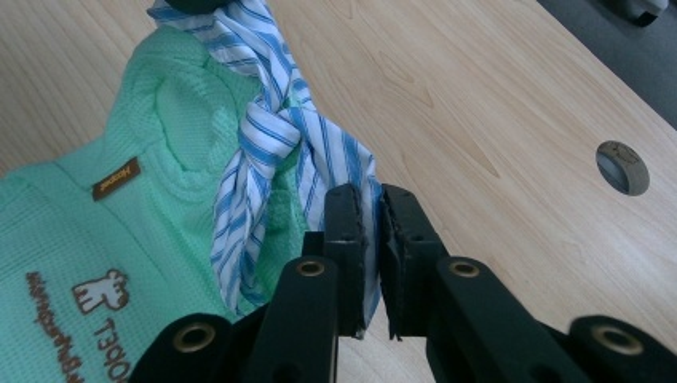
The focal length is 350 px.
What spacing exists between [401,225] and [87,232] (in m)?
0.182

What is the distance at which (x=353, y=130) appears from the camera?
24.0cm

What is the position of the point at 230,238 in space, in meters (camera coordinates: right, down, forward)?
(-0.029, 0.013, 0.096)

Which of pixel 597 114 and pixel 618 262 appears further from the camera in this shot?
pixel 597 114

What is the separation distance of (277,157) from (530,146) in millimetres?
241

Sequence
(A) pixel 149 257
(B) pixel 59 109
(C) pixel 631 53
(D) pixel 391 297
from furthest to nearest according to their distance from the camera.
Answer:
(C) pixel 631 53 → (B) pixel 59 109 → (A) pixel 149 257 → (D) pixel 391 297

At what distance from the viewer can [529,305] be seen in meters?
0.219

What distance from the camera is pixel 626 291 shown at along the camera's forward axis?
0.780 ft

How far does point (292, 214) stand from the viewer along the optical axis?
0.102 m

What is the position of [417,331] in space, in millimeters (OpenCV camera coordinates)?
(19, 32, 80)

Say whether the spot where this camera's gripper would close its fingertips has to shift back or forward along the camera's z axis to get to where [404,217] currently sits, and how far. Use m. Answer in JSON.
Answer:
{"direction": "back", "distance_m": 0.028}

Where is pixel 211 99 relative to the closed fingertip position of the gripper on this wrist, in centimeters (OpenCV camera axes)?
(-5.8, -4.4, 2.3)

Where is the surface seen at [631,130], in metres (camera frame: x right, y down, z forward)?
(0.254, -0.054, 0.296)

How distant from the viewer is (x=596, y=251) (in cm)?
24.4

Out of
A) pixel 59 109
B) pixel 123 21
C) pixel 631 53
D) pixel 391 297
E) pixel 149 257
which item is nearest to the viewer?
pixel 391 297

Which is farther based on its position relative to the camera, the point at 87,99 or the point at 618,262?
the point at 618,262

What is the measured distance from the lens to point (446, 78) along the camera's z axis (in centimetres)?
27.5

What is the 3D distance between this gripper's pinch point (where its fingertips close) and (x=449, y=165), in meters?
0.154

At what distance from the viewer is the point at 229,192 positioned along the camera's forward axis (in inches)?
3.86

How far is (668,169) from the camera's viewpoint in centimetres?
28.8

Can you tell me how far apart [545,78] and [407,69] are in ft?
0.419

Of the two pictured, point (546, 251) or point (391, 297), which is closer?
point (391, 297)

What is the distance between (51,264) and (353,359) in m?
0.165

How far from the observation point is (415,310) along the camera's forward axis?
0.078 meters

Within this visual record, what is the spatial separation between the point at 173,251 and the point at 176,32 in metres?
0.111

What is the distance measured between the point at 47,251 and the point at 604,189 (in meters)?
0.369

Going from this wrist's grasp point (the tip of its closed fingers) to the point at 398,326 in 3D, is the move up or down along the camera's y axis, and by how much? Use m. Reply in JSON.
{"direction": "down", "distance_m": 0.023}
